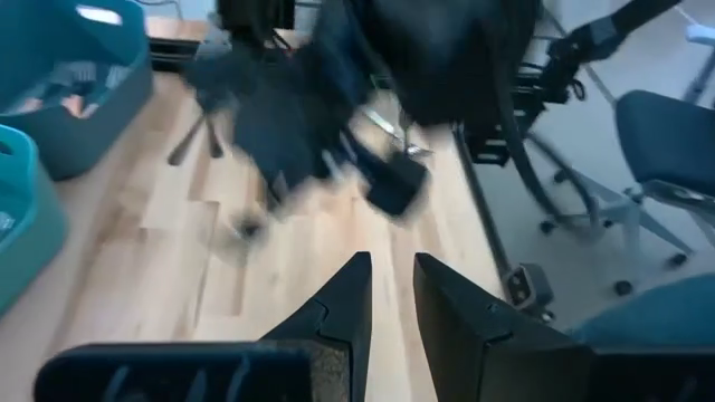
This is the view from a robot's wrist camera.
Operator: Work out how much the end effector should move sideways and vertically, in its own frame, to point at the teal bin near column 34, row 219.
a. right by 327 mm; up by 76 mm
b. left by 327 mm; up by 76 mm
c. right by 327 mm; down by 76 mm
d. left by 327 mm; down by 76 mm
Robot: d
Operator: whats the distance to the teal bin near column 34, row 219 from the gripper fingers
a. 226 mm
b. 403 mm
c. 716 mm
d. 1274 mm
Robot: b
